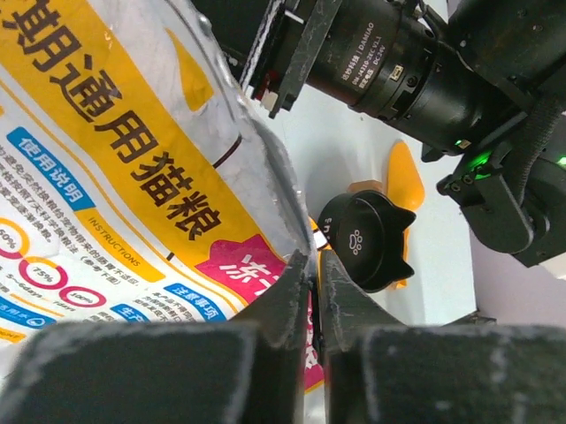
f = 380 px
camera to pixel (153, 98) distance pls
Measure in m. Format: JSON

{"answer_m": 0.158}

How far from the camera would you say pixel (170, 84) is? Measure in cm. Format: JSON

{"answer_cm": 15.5}

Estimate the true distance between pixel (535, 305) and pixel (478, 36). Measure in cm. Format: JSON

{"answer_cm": 71.5}

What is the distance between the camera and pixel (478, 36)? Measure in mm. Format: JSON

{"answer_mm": 163}

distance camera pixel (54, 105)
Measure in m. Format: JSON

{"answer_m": 0.160}

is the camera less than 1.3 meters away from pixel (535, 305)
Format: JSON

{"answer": true}

